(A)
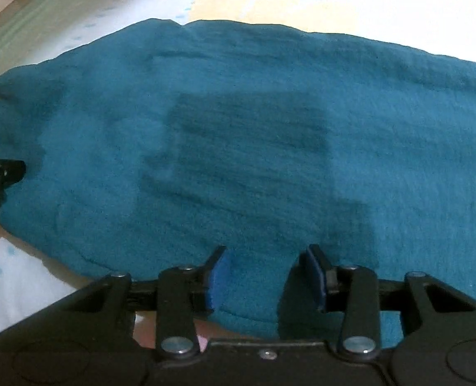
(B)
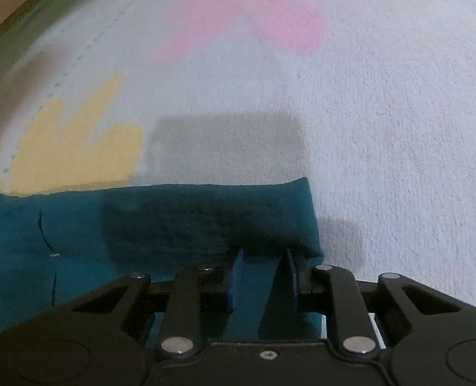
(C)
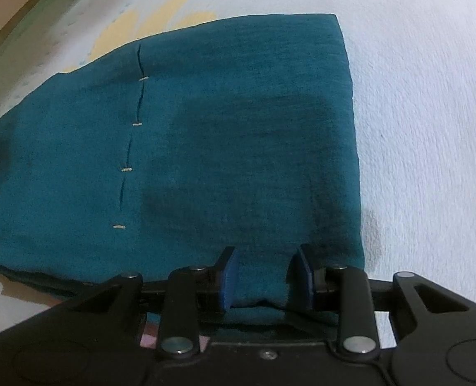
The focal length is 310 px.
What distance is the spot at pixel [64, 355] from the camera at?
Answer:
about 50 mm
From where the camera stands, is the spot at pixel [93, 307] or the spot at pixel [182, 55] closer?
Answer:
the spot at pixel [93, 307]
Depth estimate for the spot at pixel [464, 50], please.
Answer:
about 152 mm
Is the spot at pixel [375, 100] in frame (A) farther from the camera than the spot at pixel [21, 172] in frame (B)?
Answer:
no
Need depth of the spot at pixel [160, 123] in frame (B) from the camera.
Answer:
about 208 mm
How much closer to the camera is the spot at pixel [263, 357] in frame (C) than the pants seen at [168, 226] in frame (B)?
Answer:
85 mm
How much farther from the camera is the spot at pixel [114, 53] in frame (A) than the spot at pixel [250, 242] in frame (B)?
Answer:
82 mm
